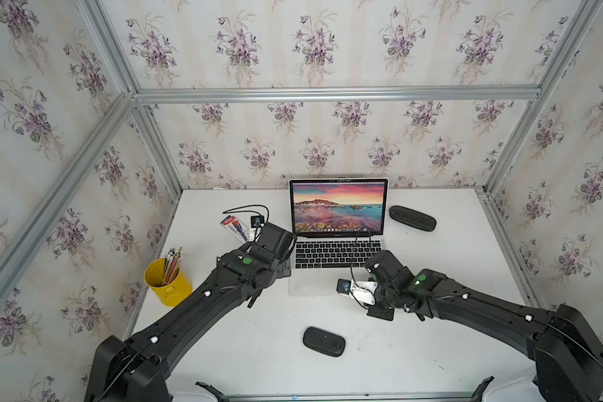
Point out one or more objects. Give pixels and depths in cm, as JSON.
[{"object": "yellow pencil cup", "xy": [153, 272], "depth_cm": 89.4}, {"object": "pencils in cup", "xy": [174, 255], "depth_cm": 83.7}, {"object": "black oblong case", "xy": [418, 219], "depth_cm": 110.3}]
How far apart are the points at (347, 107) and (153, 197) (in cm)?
71.3
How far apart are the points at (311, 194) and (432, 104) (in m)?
0.480
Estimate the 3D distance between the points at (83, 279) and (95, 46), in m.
0.581
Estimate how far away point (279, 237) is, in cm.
64.1
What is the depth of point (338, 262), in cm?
101.9
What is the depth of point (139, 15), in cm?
81.9
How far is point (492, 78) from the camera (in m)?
0.964
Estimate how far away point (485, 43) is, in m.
0.895
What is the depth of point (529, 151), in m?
1.068
